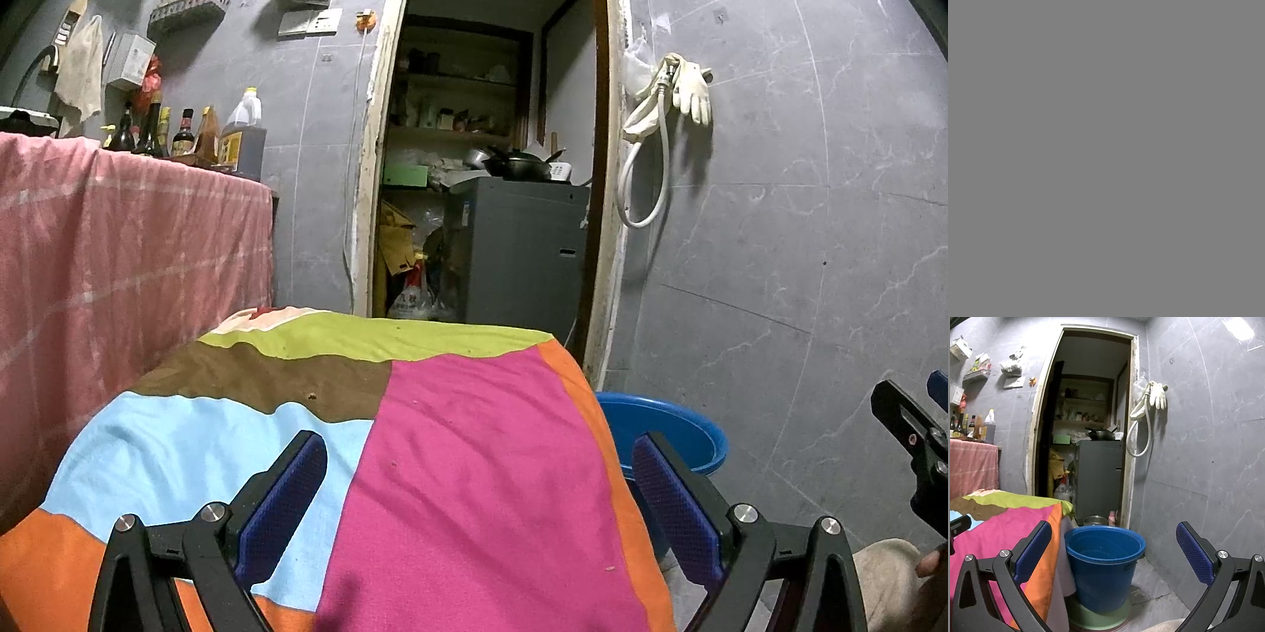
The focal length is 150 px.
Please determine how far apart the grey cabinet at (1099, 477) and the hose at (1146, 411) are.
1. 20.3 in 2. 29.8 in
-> 2.
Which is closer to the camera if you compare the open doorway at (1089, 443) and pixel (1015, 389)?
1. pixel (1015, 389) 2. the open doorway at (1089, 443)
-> 1.
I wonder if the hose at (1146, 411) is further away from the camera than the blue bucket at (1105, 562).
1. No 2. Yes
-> 2.
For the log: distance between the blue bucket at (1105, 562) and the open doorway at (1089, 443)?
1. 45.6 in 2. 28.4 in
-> 1.
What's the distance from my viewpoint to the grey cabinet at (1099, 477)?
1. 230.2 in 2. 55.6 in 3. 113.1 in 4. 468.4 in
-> 2.
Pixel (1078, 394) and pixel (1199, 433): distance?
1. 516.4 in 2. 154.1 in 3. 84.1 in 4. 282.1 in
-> 3.
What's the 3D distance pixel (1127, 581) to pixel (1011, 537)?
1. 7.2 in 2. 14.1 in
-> 2.
